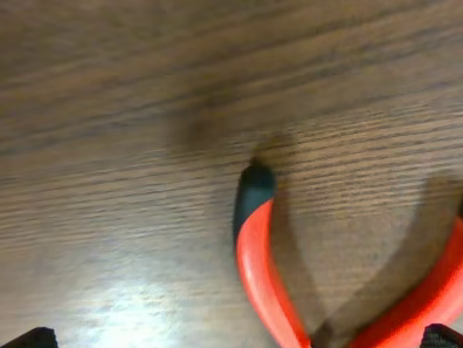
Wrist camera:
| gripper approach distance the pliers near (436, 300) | 2.0 centimetres. |
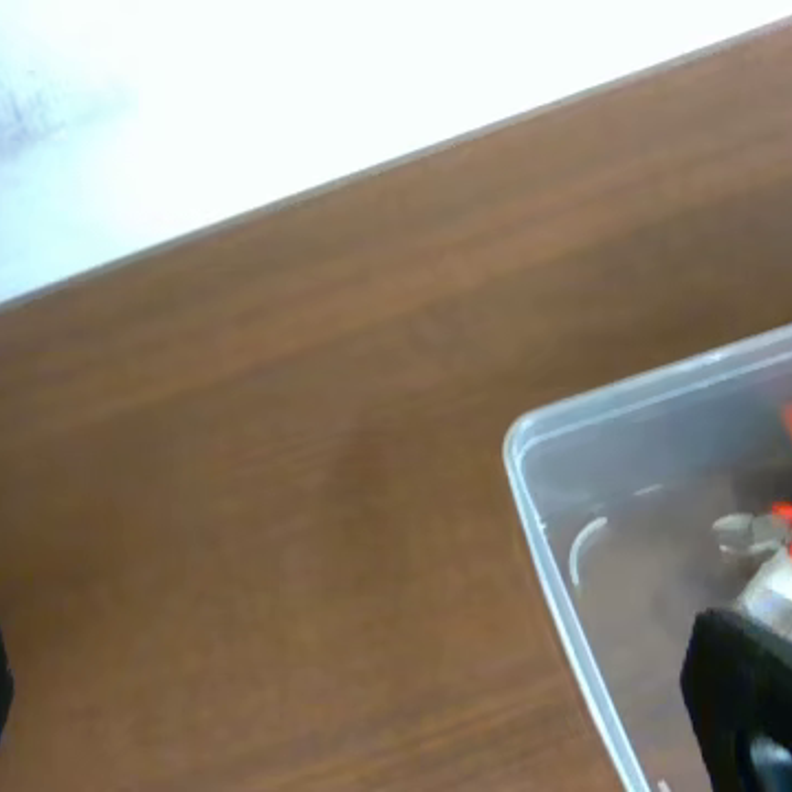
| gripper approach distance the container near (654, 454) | 22.5 centimetres. |
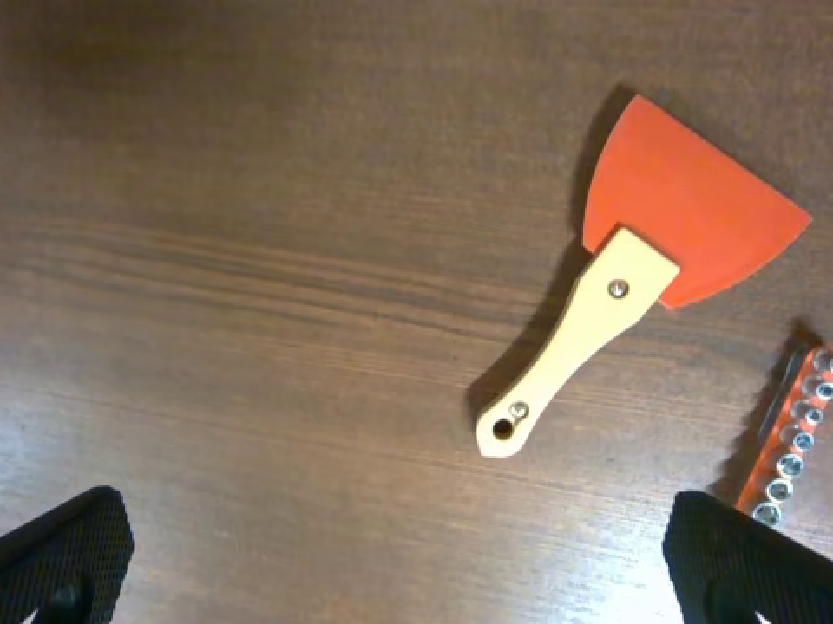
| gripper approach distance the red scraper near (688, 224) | 18.6 centimetres. |
